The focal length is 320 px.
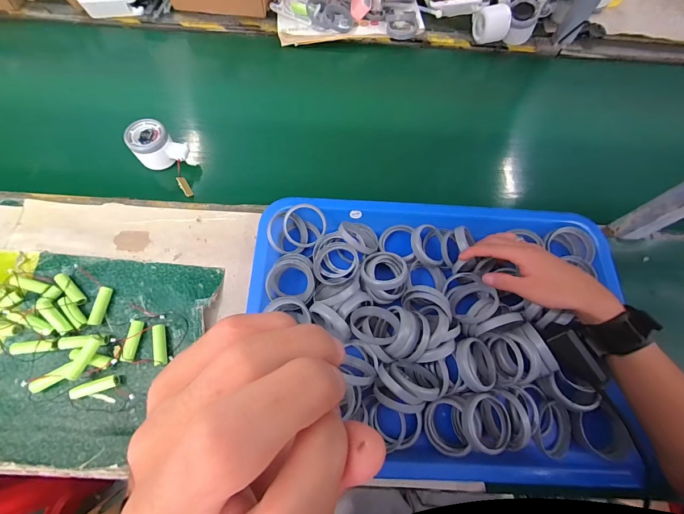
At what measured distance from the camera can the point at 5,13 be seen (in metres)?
0.665

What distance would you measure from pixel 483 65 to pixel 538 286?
1.871ft

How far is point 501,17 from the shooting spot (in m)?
0.620

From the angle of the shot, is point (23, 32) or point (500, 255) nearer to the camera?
point (500, 255)

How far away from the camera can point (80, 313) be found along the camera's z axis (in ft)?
1.352

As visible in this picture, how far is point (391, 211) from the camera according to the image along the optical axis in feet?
1.469

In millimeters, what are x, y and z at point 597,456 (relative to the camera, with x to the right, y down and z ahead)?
(281, 219, 354)

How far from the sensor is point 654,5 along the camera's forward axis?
753mm

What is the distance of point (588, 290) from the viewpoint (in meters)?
0.340

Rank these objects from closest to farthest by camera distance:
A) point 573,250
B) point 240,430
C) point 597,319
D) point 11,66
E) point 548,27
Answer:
point 240,430
point 597,319
point 573,250
point 548,27
point 11,66

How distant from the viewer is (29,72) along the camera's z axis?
84.0 centimetres

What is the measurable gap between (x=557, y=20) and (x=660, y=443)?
0.763 m

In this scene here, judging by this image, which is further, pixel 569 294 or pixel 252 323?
pixel 569 294

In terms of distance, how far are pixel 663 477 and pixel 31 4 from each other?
1.265 metres

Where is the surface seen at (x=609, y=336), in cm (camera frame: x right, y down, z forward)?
(27.8, 8.3, 33.6)

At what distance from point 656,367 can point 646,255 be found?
0.248 meters

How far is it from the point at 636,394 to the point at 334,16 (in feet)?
2.540

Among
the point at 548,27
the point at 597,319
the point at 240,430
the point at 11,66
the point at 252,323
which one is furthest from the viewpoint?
the point at 11,66

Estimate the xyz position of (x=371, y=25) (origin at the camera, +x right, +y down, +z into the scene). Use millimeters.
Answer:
(59, -469, 653)

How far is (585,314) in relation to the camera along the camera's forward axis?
33.9 cm

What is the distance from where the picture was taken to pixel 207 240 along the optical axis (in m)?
0.463

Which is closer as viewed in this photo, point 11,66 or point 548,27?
point 548,27

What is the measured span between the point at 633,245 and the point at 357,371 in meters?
0.463
